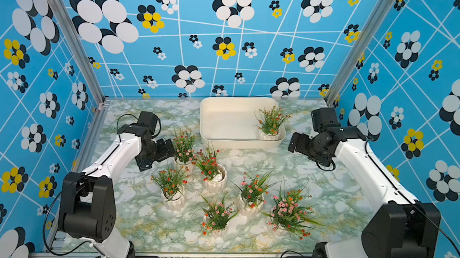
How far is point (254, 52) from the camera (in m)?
1.06
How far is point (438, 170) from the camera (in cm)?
70.0
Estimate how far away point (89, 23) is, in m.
0.96
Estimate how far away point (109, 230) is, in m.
0.49
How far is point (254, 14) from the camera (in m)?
0.93
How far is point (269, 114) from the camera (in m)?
1.00
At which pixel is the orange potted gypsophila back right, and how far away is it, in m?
(271, 120), 0.997 m
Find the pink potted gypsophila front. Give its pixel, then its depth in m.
(217, 214), 0.736 m
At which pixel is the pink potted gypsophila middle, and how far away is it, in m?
(251, 199), 0.785 m
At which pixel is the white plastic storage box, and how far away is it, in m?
(227, 123), 1.118 m
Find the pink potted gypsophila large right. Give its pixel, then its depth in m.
(290, 213), 0.716 m
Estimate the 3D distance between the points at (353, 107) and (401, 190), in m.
0.73
